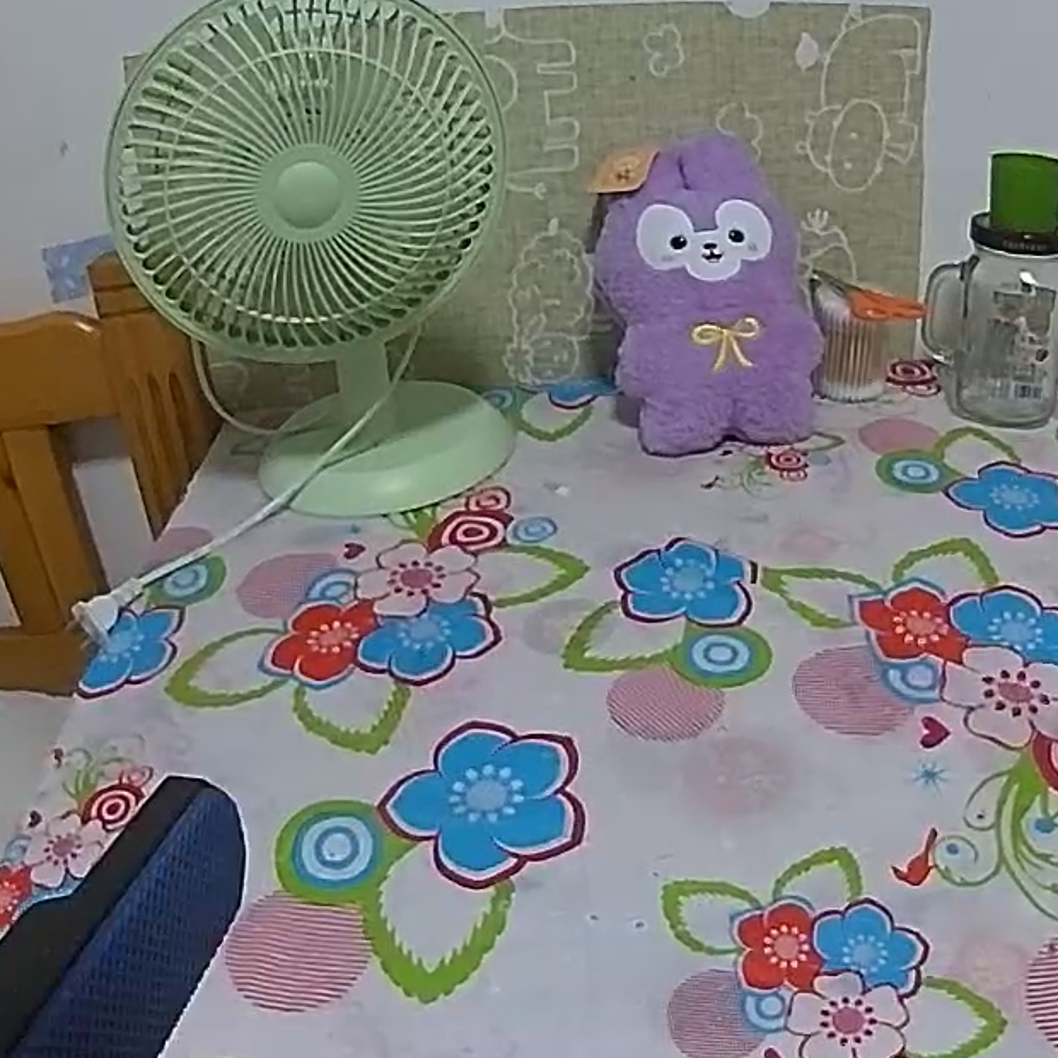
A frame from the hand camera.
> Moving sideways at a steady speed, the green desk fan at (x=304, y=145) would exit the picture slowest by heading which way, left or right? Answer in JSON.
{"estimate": "right"}
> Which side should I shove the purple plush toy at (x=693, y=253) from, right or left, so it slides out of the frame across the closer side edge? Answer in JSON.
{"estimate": "left"}
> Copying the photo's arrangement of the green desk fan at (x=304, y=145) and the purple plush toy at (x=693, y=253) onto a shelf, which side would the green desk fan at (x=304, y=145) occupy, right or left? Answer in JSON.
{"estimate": "left"}
